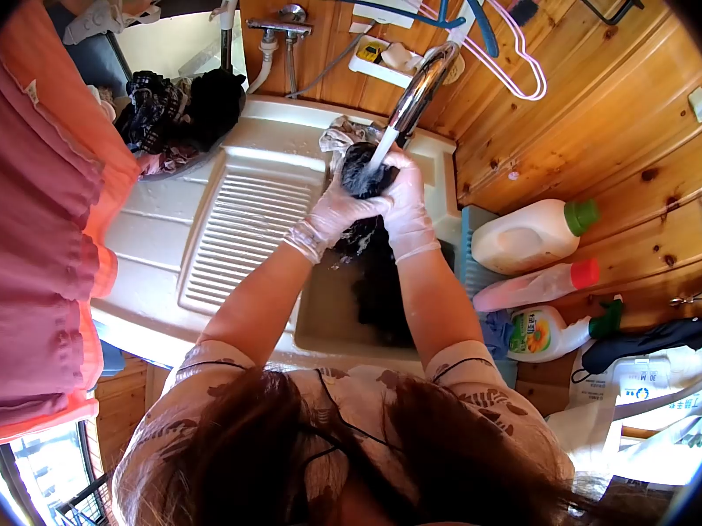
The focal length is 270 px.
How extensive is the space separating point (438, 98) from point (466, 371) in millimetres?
565

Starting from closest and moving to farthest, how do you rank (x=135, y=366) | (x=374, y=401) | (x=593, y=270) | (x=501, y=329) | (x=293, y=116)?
(x=374, y=401)
(x=593, y=270)
(x=501, y=329)
(x=293, y=116)
(x=135, y=366)

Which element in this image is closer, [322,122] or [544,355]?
[544,355]

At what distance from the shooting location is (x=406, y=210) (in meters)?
0.36

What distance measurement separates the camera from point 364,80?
48.5 centimetres

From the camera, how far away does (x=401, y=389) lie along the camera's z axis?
0.854 feet

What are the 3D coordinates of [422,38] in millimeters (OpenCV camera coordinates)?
(136, -406, 349)

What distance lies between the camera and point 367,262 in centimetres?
67.9

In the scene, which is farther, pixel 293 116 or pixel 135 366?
pixel 135 366

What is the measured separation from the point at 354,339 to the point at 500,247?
0.40 metres

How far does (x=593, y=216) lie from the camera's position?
29.9 cm

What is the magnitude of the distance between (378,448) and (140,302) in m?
0.51

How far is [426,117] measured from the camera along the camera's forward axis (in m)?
0.59

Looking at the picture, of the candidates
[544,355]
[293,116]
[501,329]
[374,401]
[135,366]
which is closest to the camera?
[374,401]

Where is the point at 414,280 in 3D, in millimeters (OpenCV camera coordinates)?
(86, 24, 359)

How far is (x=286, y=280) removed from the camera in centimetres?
33.6

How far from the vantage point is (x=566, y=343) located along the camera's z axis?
1.145 feet

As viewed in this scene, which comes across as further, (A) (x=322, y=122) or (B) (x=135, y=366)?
(B) (x=135, y=366)

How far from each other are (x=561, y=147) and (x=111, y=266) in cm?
72.4

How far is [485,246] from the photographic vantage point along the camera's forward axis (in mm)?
479

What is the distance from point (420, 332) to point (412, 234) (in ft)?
0.44

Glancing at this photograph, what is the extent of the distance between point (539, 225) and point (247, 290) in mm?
446

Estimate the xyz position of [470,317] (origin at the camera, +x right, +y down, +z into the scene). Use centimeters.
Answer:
(15.4, 7.0, 31.9)
